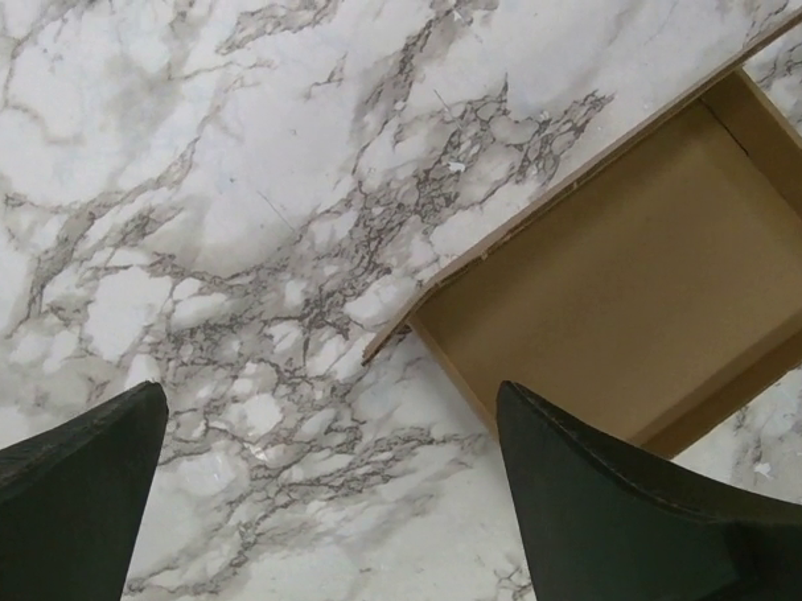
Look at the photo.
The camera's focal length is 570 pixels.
| the box at (683, 271) lateral offset from jaws (millimeters) | 179 to the right |
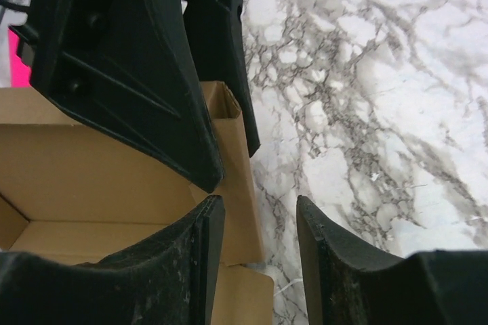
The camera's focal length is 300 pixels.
| the box at (78, 196) lateral offset from jaws (millimeters) | 133 to the left |
